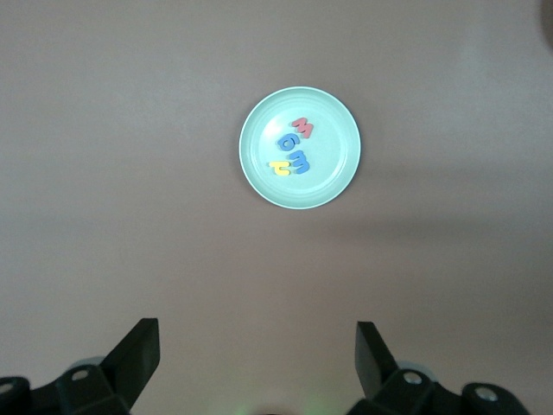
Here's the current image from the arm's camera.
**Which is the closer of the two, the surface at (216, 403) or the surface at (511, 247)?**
the surface at (511, 247)

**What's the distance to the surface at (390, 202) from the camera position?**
58.8 cm

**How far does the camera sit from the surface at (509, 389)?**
65.6 cm

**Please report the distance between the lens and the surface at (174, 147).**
58.5 cm

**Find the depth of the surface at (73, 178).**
60.6 cm

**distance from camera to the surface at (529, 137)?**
55.3 cm

